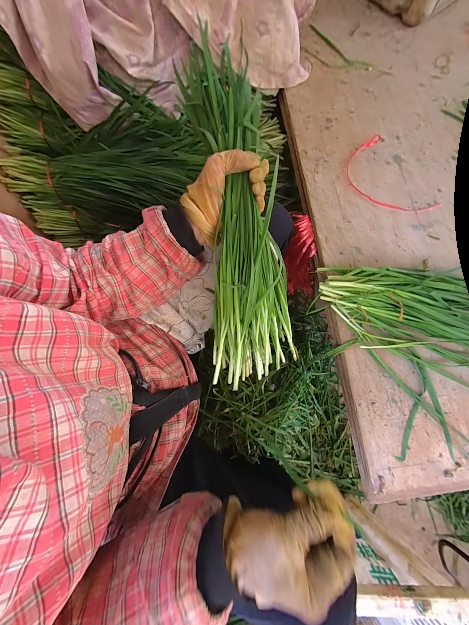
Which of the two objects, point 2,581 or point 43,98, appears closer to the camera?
point 2,581

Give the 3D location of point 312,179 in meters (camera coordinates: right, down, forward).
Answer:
(0.153, -0.261, 0.432)

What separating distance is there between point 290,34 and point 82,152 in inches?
19.69

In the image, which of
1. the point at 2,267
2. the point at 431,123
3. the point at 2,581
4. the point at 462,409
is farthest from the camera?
the point at 431,123

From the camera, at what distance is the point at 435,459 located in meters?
0.321

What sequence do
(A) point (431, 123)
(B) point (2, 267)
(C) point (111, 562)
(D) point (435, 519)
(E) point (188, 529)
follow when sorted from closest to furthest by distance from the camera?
(B) point (2, 267) < (E) point (188, 529) < (C) point (111, 562) < (A) point (431, 123) < (D) point (435, 519)

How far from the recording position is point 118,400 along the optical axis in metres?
0.256

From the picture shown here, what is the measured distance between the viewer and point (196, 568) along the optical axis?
19.5 cm

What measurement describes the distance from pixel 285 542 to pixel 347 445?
2.010 feet

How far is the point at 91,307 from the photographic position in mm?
281

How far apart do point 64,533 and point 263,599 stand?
0.161 metres

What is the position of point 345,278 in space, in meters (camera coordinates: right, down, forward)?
(0.174, -0.053, 0.347)

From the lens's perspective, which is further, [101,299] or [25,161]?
[25,161]

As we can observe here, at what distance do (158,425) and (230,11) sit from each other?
703mm

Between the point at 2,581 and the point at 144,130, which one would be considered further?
the point at 144,130

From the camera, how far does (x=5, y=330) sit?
0.170m

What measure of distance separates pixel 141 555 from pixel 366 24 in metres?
1.100

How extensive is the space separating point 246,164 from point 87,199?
46.9cm

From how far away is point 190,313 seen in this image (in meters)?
0.378

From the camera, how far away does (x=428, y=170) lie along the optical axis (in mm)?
451

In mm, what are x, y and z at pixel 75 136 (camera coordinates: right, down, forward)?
(-367, -408, 511)

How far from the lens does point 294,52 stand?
0.442m

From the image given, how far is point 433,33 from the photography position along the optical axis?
55.6 centimetres
